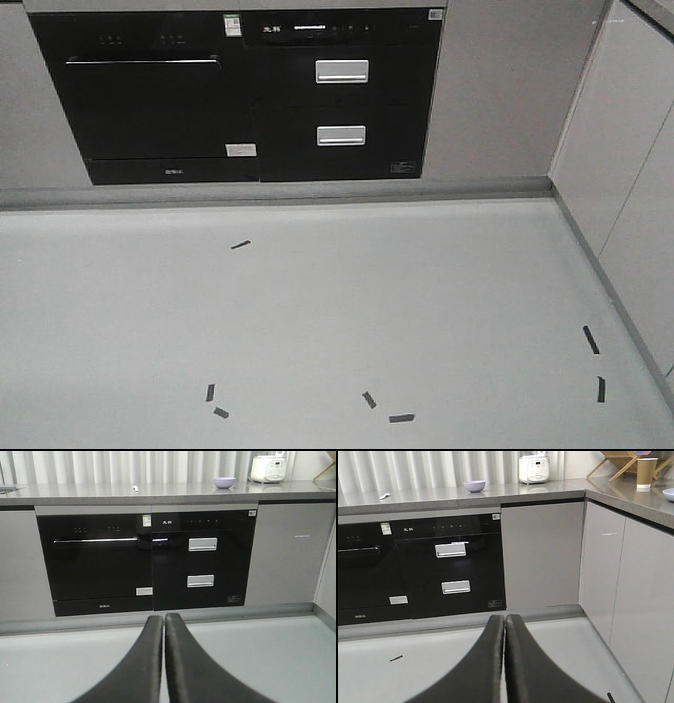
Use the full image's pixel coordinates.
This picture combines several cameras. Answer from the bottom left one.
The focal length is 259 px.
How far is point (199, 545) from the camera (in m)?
1.490
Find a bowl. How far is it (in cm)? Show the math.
Location: (225, 482)
Opposite edges: (214, 483), (235, 483)
Size in pixels = 235 − 214 = 21 px
Real size ≈ 11.8 cm
Depth = focal length × real size / size in pixels = 259 × 11.8 / 21 = 145.5 cm
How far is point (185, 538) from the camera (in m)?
1.464
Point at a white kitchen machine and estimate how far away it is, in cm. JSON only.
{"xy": [267, 469], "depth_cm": 175.5}
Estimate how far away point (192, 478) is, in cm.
196.8
